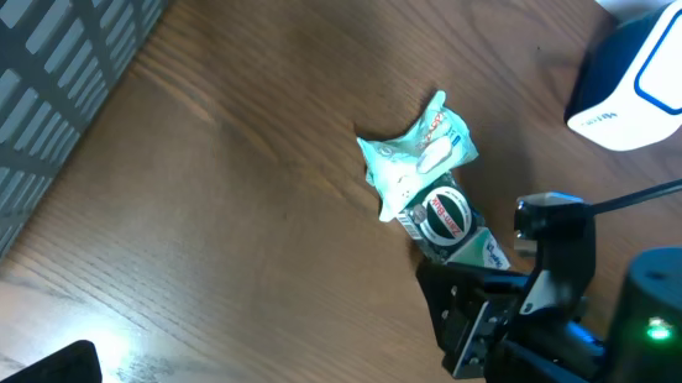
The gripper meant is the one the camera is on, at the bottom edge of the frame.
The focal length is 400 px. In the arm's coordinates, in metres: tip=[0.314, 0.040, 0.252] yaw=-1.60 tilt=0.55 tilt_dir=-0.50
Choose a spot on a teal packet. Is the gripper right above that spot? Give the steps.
Teal packet: at (408, 159)
Going straight down, the gripper lands at: (208, 271)
Offset right in the image: about 0.167 m
Offset up in the image: about 0.098 m
Image right, in the arm's axes = (cos(yaw), sin(yaw)) = (cos(-1.60), sin(-1.60)) = (-0.029, -1.000)
Image up, in the arm's axes = (-sin(yaw), cos(yaw)) = (1.000, -0.029)
Move = offset right * image right + offset up * image up = 0.167 * (-0.029, -1.000) + 0.098 * (1.000, -0.029) = (0.093, -0.170) m
Target = tip + move = (0.314, 0.040) + (0.093, -0.170) = (0.407, -0.130) m
Length of the move = sqrt(0.093^2 + (-0.170)^2) = 0.194 m
Lined up (within 0.02 m)? 0.194 >= 0.02, so no
